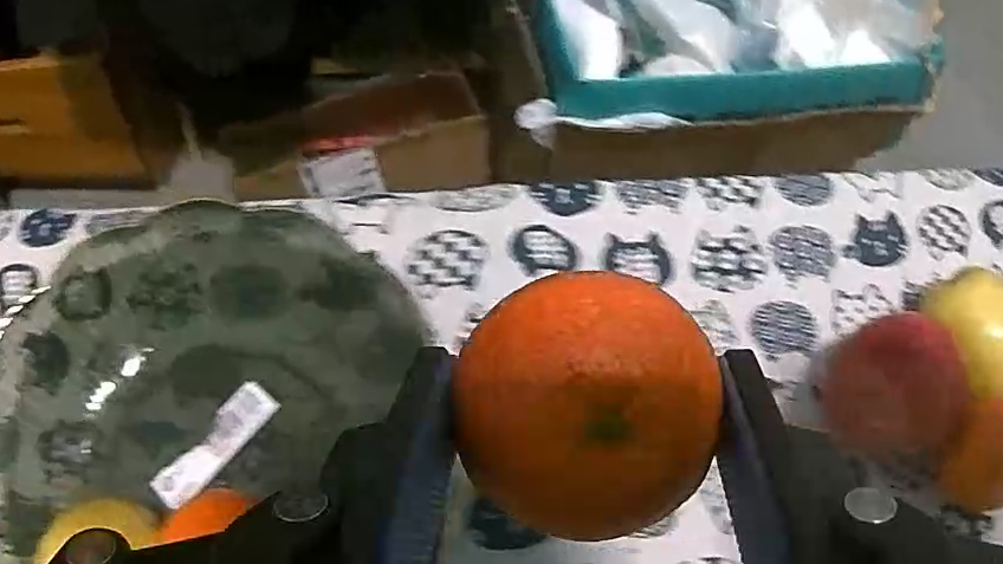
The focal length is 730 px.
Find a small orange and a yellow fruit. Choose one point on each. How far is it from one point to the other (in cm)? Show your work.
Small orange: at (587, 386), depth ≈ 9.9 cm
Yellow fruit: at (988, 317), depth ≈ 32.5 cm
Gap in the image plane ≈ 21.2 cm
Depth gap = 32.5 - 9.9 = 22.6 cm
Total distance = √(gap in the image plane² + depth gap²) = √(21.2² + 22.6²) = 31.0 cm
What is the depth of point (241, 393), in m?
0.313
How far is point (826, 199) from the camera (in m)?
0.415
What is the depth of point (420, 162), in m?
0.732
